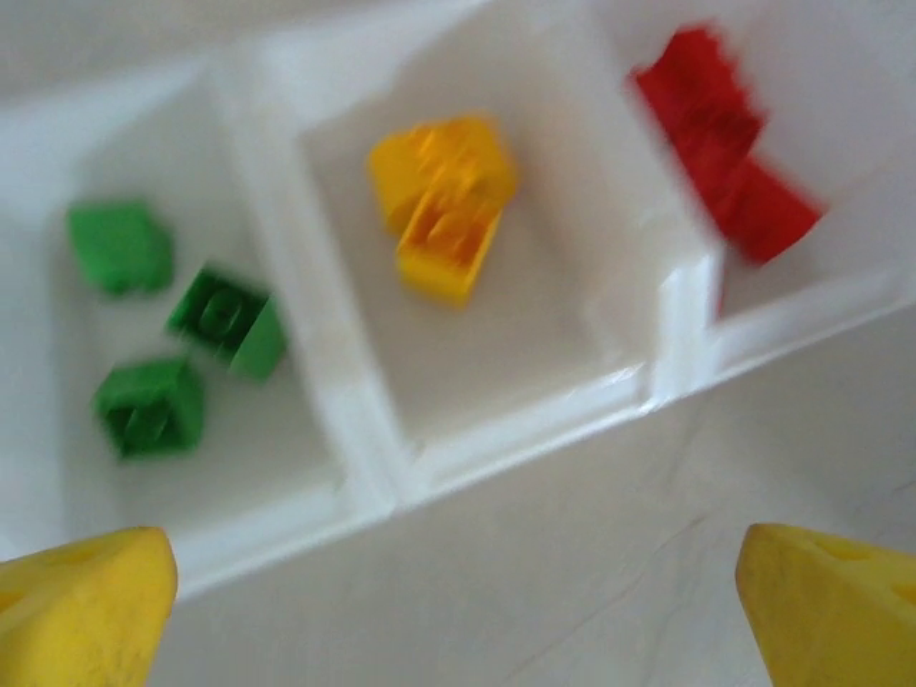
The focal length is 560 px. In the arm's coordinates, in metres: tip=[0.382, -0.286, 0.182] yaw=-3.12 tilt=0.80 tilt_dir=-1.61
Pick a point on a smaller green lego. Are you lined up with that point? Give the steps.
Smaller green lego: at (148, 401)
Where the gripper would land, going straight down: (430, 552)
Gap right in the picture ≈ -0.114 m
Gap up in the picture ≈ 0.056 m
Picture right, in the arm's axes = (cos(yaw), sin(yaw)) = (cos(-3.12), sin(-3.12)) = (-1.000, -0.022)
Picture up, in the arm's axes = (-sin(yaw), cos(yaw)) = (0.022, -1.000)
Move = gap right * picture right + gap up * picture up = -0.114 * (-1.000, -0.022) + 0.056 * (0.022, -1.000) = (0.115, -0.053) m
Goal = tip + move = (0.382, -0.286) + (0.115, -0.053) = (0.497, -0.339) m
Length of the move = sqrt(0.115^2 + (-0.053)^2) = 0.127 m
Lined up (within 0.02 m)? 0.127 >= 0.02, so no
